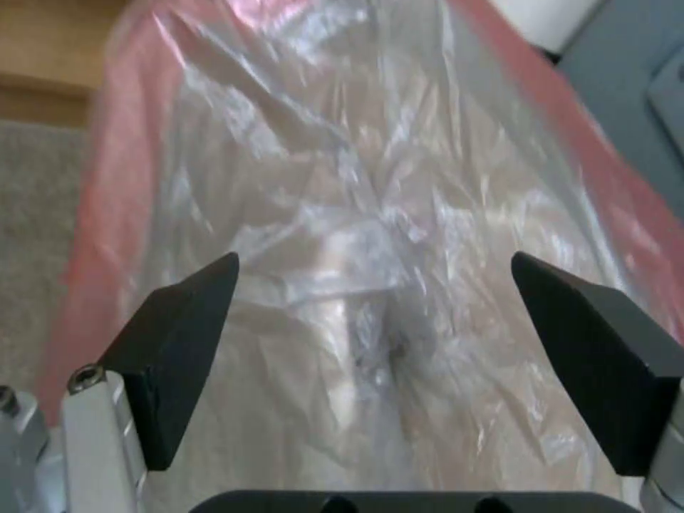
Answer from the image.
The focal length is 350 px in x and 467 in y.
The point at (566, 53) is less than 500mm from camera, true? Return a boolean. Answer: False
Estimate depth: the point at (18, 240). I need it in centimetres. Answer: About 35.9cm
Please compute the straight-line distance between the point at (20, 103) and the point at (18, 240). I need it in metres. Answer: About 0.119m
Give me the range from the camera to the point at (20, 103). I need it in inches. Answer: About 15.1in
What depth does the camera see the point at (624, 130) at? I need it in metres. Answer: About 0.777m
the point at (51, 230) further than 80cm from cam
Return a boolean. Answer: False
